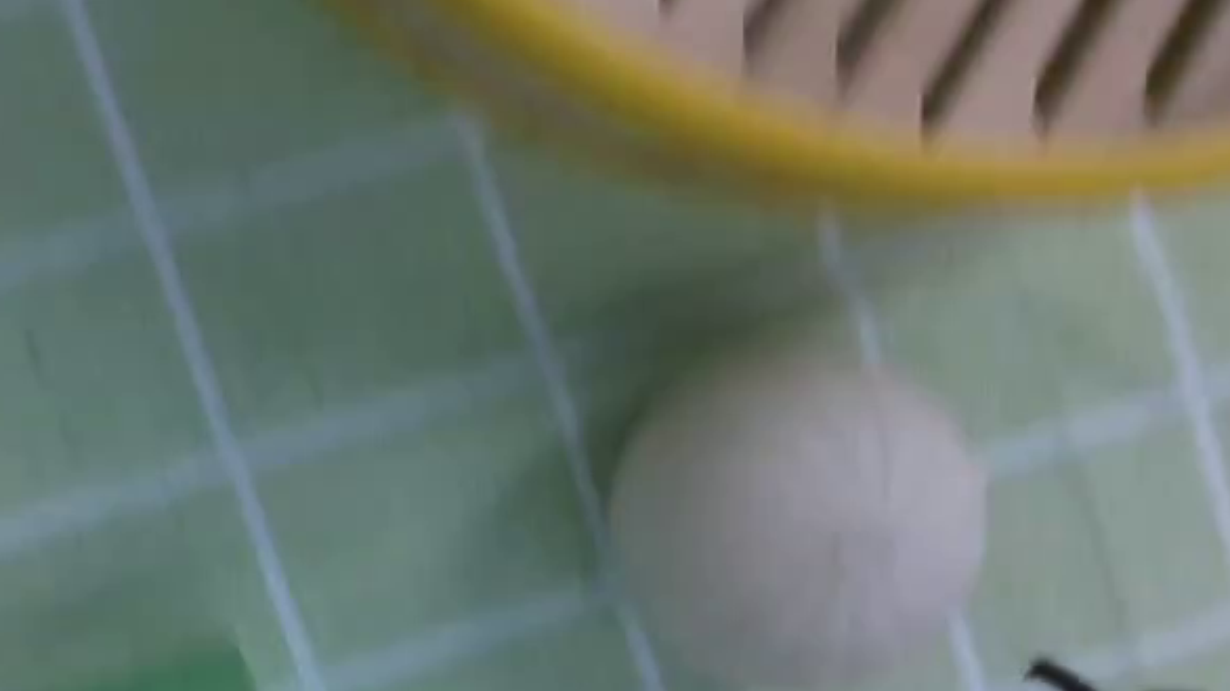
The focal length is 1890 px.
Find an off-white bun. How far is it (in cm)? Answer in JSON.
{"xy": [800, 475], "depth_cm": 26.0}
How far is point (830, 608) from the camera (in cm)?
25.8
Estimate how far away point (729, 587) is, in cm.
26.0
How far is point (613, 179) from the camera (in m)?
0.278
